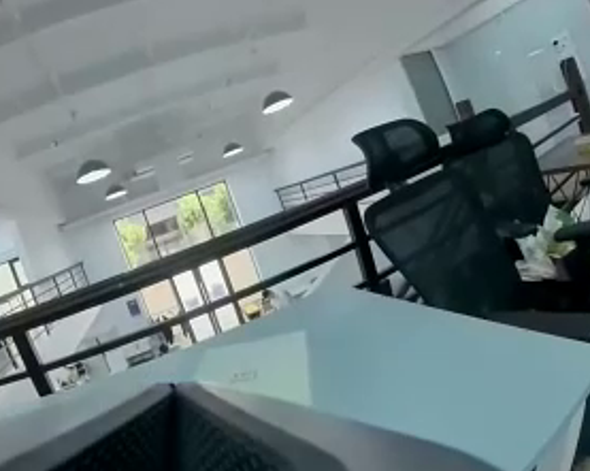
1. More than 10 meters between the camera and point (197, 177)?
no
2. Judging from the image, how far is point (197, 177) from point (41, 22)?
Somewhere around 4.82 meters.
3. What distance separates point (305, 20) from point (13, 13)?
About 4.79 meters apart.
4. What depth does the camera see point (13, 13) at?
The depth is 1.92 meters.
